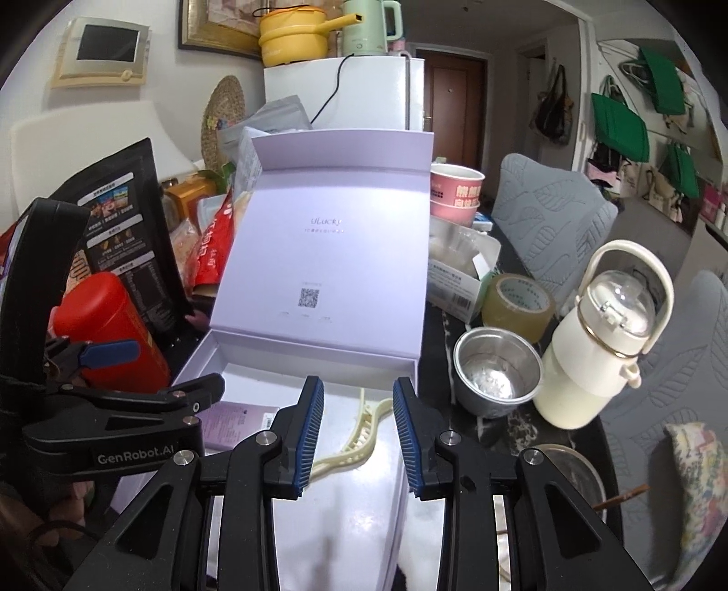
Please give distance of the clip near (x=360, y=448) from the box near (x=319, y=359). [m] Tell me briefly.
I'd say 0.095 meters.
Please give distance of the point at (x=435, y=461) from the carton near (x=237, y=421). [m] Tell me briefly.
I'd say 0.224 meters.
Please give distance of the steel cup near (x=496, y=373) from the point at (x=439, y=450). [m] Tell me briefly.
I'd say 0.249 meters.
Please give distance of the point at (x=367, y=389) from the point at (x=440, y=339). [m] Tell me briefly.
I'd say 0.122 meters.
